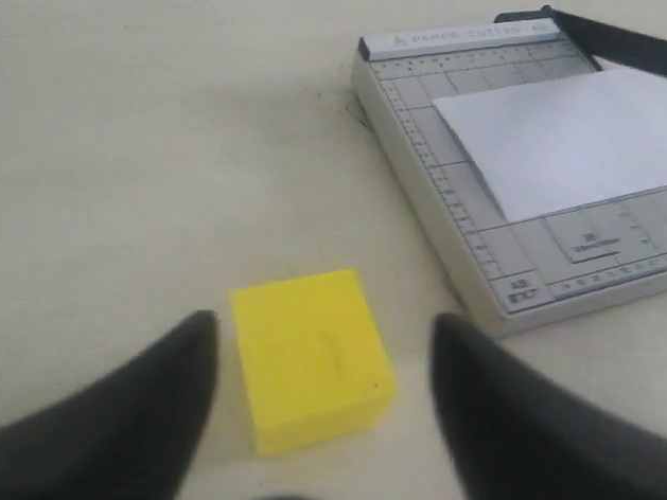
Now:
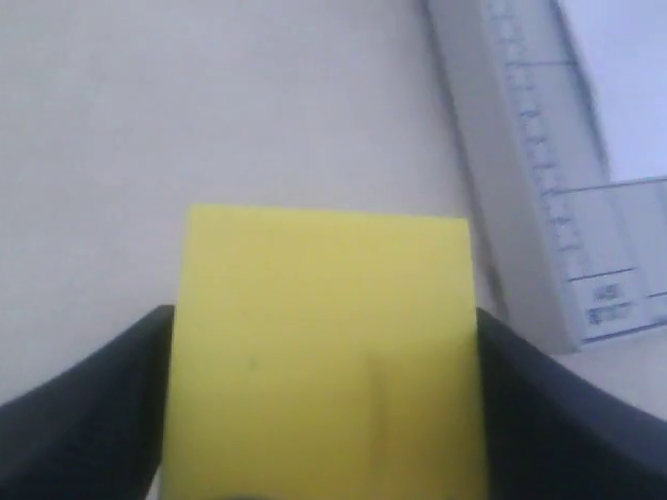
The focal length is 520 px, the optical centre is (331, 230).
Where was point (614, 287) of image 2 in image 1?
[524, 281]
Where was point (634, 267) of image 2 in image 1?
[533, 267]
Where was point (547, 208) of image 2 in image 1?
[468, 241]
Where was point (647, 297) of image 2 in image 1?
[546, 283]
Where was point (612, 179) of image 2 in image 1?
[508, 221]
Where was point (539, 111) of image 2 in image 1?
[453, 189]
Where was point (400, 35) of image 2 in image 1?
[365, 164]
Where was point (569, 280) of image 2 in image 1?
[493, 279]
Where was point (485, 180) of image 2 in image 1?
[434, 237]
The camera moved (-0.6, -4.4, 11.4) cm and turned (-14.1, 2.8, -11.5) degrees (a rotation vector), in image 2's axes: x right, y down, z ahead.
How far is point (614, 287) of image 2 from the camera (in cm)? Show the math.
Match in image 1: (524, 281)
Lens distortion: small
Corrected for the turn = (524, 281) rotated by (14.1, -2.8, 11.5) degrees = (494, 188)
Shift in x = 494 − 614 = -120 px
Pixels from centre = 494 − 331 = 163 px
Depth = (focal length × move right − pixels from centre × move ahead) / shift = (520 × (-0.6) − 163 × 11.4) / (-120) = (-312 − 1858.2) / (-120) = -2170.2 / (-120) = 18.1 cm
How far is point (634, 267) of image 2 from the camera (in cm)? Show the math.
Match in image 1: (533, 267)
Lens distortion: small
Corrected for the turn = (533, 267) rotated by (14.1, -2.8, 11.5) degrees = (507, 176)
Shift in x = 507 − 634 = -127 px
Pixels from centre = 507 − 331 = 176 px
Depth = (focal length × move right − pixels from centre × move ahead) / shift = (520 × (-0.6) − 176 × 11.4) / (-127) = (-312 − 2006.4) / (-127) = -2318.4 / (-127) = 18.3 cm
